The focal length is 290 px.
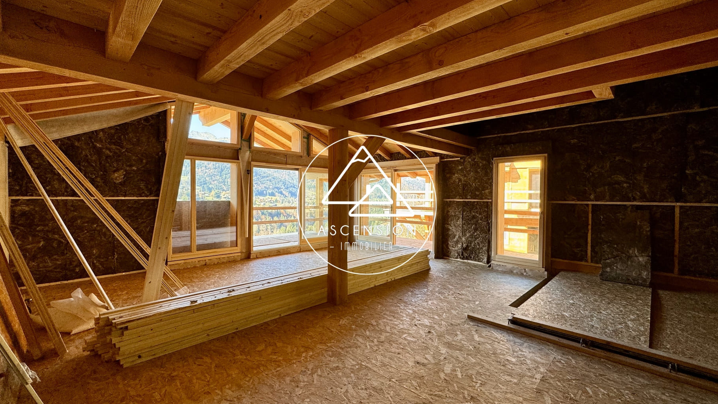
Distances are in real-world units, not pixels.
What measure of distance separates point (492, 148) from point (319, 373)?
530 cm

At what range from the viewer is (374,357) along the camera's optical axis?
2.62 meters

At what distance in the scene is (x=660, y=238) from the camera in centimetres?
438

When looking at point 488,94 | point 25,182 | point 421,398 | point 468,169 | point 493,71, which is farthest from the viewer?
point 468,169

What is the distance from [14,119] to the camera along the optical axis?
2.86 m

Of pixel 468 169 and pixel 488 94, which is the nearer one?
pixel 488 94

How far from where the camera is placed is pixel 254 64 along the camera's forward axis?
2686 mm

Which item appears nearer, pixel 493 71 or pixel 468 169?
pixel 493 71

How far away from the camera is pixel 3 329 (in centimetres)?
244

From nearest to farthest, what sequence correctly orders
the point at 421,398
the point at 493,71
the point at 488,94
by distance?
the point at 421,398 → the point at 493,71 → the point at 488,94

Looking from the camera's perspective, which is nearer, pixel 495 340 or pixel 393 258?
pixel 495 340

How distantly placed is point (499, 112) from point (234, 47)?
135 inches

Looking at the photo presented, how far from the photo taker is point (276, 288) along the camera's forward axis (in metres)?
3.51

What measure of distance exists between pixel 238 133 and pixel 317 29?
4.85 meters

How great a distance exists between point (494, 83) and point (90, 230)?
21.4 ft

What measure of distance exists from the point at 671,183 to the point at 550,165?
5.23 feet

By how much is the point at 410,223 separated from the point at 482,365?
18.9ft

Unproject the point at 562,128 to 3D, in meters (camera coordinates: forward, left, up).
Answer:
(5.16, -3.71, 1.33)

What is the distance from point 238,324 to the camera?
3.21 metres

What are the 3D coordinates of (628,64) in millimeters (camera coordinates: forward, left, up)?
(2519, -2420, 1235)

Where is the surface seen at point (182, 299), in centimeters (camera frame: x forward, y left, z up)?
(311, 186, -102)

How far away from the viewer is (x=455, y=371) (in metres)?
2.42

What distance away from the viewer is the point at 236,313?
319 cm
